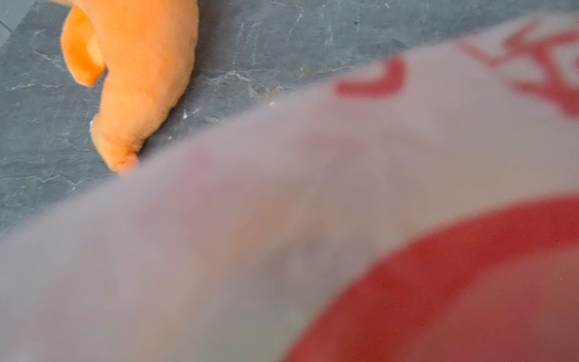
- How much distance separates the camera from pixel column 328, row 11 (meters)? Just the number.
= 0.216
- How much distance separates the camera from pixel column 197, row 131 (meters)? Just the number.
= 0.205
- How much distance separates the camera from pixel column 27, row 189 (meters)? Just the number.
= 0.221
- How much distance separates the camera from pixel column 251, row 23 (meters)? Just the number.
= 0.228
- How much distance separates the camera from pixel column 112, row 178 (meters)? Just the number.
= 0.207
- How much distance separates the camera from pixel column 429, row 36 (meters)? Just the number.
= 0.192
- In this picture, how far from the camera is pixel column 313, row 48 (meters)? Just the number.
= 0.208
